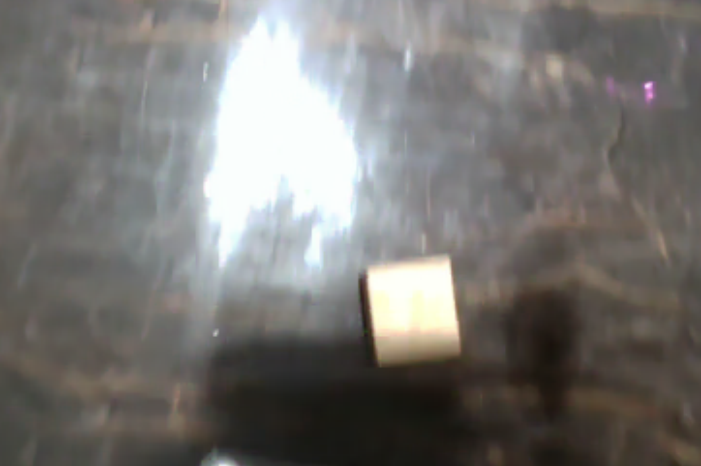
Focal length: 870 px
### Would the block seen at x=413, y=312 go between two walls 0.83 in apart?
No

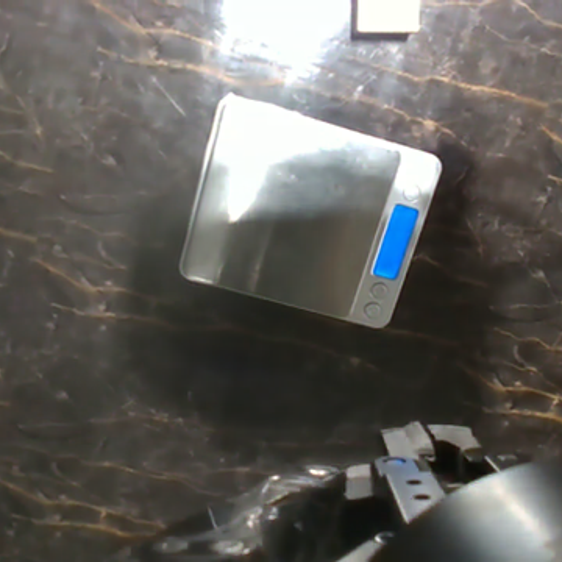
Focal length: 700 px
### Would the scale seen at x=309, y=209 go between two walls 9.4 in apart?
Yes

